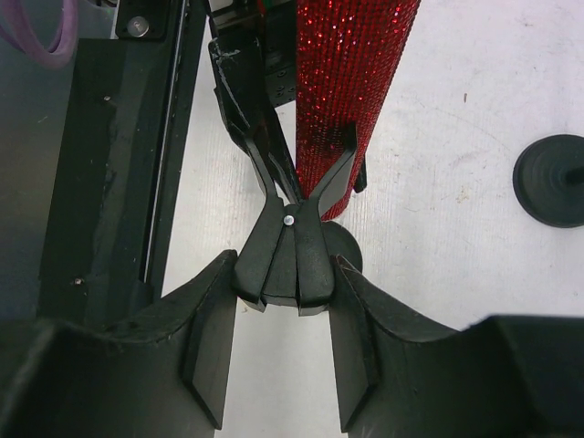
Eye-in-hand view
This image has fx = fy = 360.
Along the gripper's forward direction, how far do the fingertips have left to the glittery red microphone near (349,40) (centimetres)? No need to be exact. 3 cm
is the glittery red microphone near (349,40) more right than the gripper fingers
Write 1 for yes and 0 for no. 1
